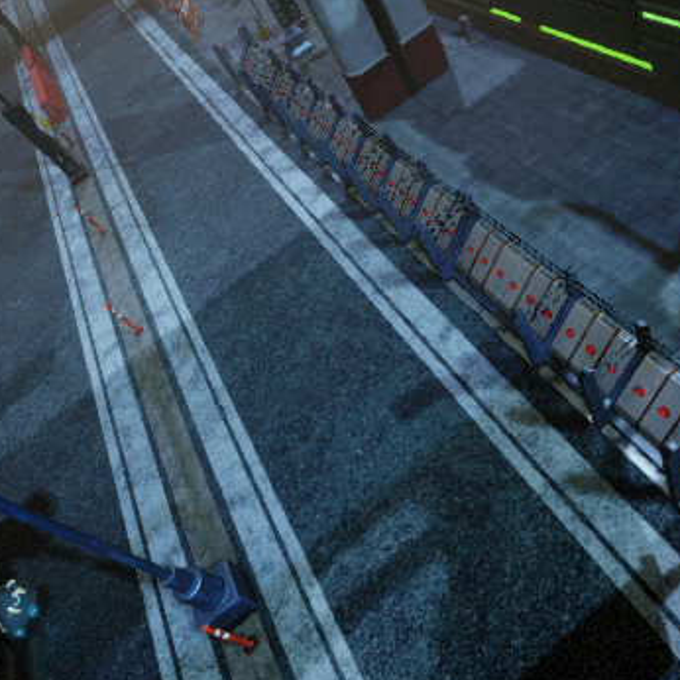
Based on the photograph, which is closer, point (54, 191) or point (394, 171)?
point (394, 171)

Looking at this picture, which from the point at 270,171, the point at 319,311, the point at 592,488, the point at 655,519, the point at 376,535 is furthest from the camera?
the point at 270,171

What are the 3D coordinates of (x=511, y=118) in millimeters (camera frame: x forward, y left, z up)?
(11559, -3358, 4328)

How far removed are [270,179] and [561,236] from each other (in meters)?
7.17

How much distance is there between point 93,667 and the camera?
929 cm

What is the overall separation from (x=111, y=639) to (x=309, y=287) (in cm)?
592

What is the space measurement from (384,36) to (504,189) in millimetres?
4430

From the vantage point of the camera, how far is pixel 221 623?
834 centimetres

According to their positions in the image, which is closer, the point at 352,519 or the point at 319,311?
the point at 352,519

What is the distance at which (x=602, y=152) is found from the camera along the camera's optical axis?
9.99m

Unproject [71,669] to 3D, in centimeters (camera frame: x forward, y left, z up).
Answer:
(945, 347, -431)

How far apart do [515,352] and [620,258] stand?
211cm

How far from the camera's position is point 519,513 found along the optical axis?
24.7ft

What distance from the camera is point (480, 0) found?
14.0 m

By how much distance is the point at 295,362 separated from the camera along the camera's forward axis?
10644 millimetres

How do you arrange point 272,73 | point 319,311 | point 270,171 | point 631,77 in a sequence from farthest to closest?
point 272,73, point 270,171, point 631,77, point 319,311

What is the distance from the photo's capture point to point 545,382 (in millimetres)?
8256

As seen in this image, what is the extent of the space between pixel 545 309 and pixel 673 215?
9.63 ft

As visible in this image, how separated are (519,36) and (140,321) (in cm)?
1124

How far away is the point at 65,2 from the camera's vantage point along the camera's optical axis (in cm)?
3155

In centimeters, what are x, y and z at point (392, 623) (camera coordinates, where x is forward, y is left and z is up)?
(761, -65, -324)

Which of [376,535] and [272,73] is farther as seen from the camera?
[272,73]

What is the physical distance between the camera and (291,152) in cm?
1443
